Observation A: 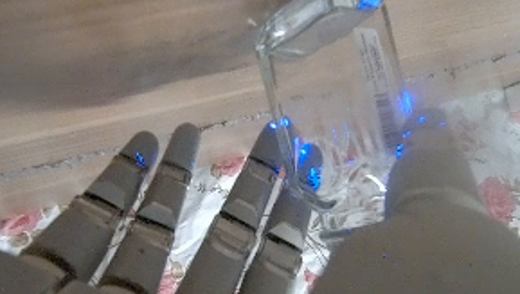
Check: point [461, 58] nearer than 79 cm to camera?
Yes.
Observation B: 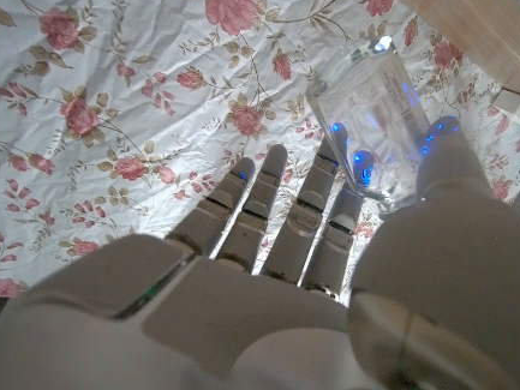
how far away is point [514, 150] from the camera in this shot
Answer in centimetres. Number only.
74.5
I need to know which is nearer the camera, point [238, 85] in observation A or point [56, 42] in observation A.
point [56, 42] in observation A
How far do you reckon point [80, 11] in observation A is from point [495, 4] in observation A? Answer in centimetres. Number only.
21.6
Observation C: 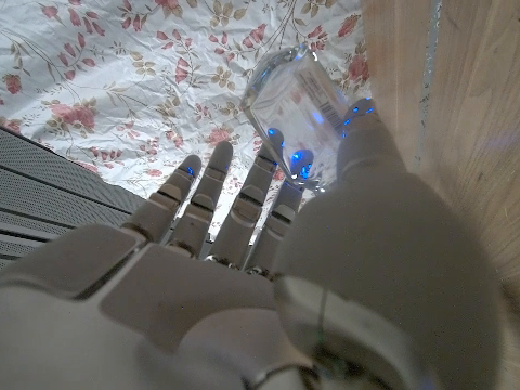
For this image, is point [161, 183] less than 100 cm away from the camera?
Yes.
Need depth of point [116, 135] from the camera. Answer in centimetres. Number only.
62.4
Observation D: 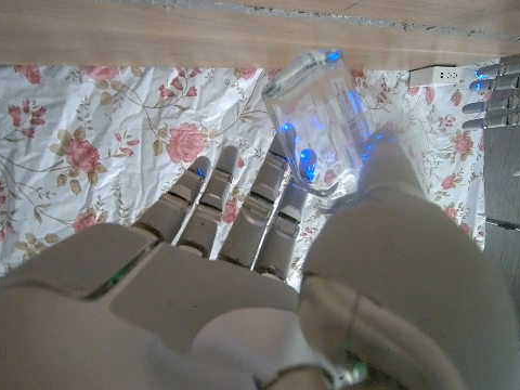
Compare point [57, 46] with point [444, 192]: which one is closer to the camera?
point [57, 46]
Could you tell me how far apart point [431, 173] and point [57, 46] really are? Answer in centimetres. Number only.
104.3
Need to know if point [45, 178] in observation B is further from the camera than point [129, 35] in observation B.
Yes.
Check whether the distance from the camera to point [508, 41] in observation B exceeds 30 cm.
Yes.
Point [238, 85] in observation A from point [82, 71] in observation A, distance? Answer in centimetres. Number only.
9.5
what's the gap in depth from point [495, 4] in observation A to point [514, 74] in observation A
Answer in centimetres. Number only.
40.5
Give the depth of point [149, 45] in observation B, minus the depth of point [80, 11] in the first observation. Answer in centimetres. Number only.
35.5
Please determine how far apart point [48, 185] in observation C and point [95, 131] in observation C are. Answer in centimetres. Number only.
92.9
